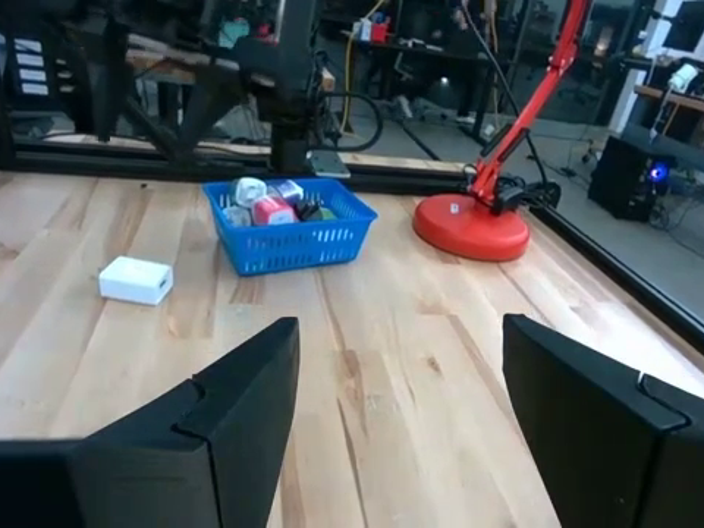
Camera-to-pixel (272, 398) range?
I'd say 83 millimeters.
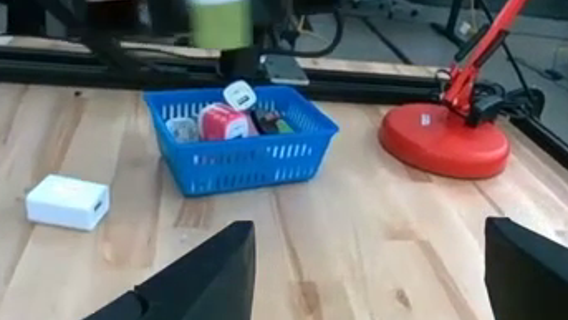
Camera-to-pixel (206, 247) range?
I'd say 92 millimeters.
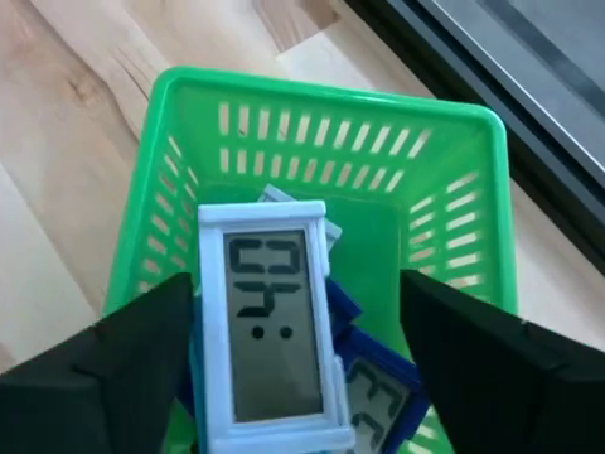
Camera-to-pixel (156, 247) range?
I'd say 125 millimeters.
